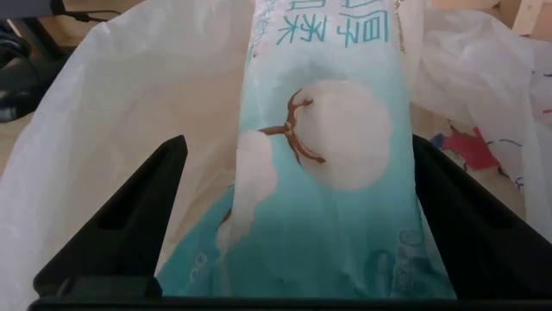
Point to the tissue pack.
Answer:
(332, 173)

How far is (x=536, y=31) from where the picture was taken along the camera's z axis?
0.314 metres

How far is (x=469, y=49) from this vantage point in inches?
8.20

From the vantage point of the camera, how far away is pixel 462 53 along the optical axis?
0.210 metres

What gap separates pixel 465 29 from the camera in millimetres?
213

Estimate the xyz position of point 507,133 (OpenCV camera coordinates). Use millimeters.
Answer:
(150, -13, 179)

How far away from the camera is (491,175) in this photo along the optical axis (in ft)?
0.578

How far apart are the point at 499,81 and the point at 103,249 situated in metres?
0.243

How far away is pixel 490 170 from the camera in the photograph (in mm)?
177

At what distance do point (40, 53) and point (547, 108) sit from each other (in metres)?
0.742

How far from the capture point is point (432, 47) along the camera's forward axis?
0.220 metres

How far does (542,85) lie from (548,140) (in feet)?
0.137

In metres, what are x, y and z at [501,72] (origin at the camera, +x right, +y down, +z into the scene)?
(0.156, -0.055, 0.192)

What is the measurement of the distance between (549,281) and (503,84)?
17.7cm

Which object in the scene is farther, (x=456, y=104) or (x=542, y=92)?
(x=456, y=104)

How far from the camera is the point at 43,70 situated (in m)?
0.526

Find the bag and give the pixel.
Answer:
(121, 78)
